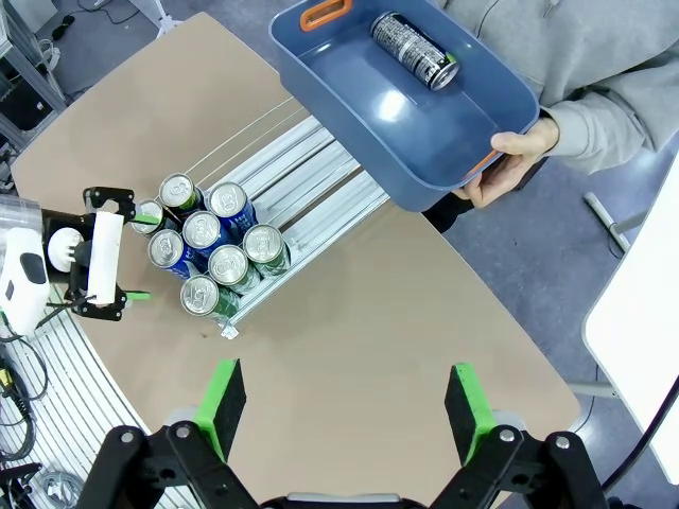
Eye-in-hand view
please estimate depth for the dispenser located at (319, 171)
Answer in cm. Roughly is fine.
65 centimetres
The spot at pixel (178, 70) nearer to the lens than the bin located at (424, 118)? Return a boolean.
False
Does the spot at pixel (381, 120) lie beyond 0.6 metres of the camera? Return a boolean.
False
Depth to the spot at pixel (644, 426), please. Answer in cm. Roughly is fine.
57 centimetres
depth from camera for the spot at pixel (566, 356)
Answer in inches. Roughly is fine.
59 inches
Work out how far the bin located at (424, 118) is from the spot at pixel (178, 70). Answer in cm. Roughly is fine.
56 centimetres
